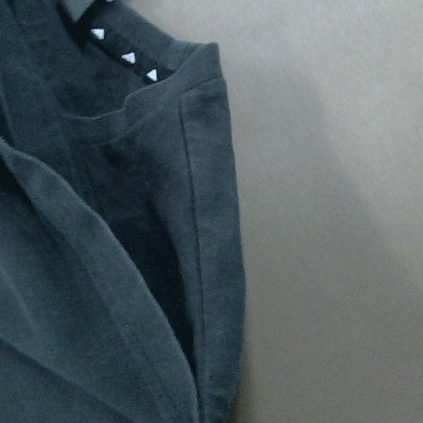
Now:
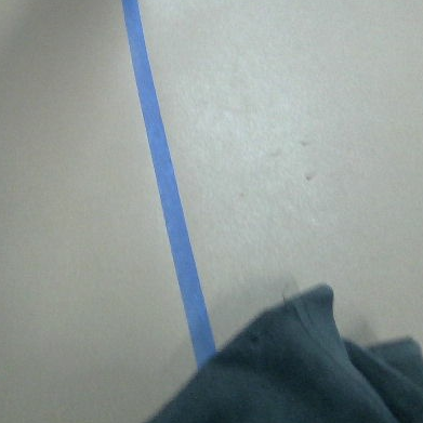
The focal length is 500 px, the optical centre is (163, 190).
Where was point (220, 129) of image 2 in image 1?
out of view
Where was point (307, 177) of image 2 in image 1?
out of view
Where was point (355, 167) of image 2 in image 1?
out of view
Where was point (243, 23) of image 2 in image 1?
out of view
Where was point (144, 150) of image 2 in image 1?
out of view
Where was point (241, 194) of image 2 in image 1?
out of view
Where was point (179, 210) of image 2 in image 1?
out of view
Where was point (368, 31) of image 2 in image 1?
out of view
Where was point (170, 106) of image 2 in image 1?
out of view
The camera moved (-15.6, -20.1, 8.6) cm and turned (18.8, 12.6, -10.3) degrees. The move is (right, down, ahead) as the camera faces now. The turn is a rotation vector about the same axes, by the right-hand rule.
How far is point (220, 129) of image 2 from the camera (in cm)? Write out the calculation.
Match in image 1: out of view, so can't triangulate
Estimated depth ≈ 28.1 cm
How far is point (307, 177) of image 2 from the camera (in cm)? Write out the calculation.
Match in image 1: out of view, so can't triangulate
Estimated depth ≈ 26.6 cm
